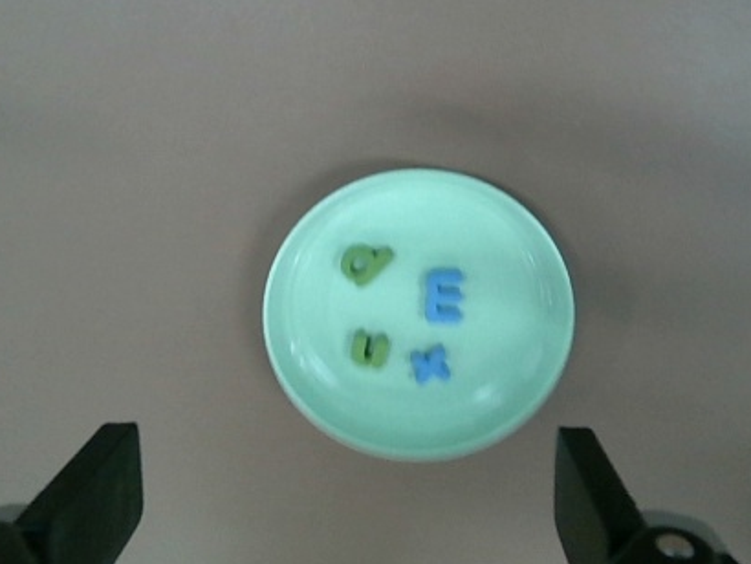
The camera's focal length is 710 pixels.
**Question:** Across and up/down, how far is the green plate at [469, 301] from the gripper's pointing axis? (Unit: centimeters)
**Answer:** 6.2 cm to the right / 3.5 cm down

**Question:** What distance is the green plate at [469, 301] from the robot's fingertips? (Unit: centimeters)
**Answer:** 32.2 cm

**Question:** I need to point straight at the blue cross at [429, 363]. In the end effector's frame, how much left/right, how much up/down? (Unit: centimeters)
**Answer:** 3.5 cm to the right / 7.8 cm down

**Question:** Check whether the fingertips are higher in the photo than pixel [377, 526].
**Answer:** yes

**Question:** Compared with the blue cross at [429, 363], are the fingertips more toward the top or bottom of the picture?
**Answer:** bottom

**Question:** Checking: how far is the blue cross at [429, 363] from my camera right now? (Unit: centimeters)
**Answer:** 48.3 cm

